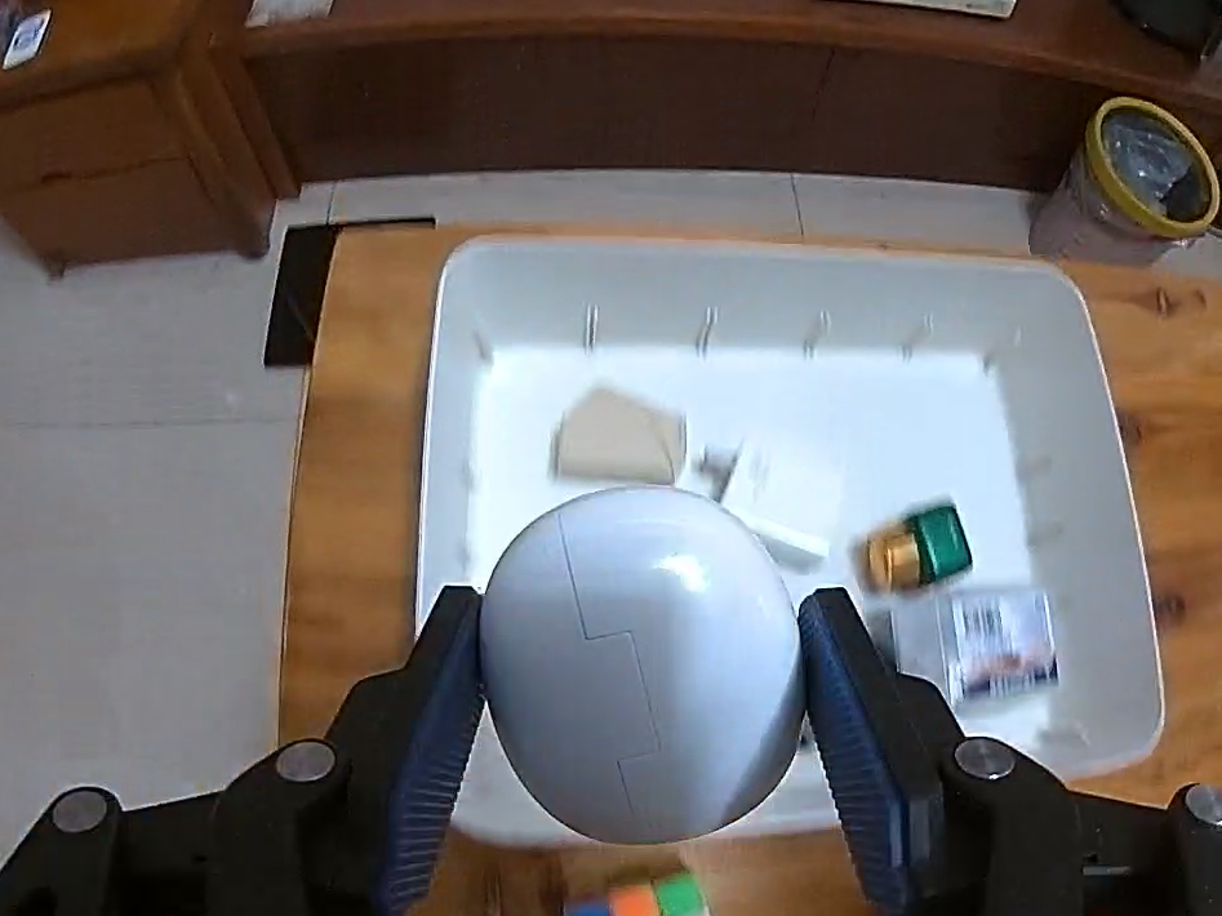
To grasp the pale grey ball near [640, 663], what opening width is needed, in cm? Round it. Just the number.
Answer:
4
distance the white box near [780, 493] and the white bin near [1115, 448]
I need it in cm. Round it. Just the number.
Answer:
16
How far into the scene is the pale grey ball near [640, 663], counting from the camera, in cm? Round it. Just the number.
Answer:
10
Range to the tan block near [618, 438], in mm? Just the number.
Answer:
367
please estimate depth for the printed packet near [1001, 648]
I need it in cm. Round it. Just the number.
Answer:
32
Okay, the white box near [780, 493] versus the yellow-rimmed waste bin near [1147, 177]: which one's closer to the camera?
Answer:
white box
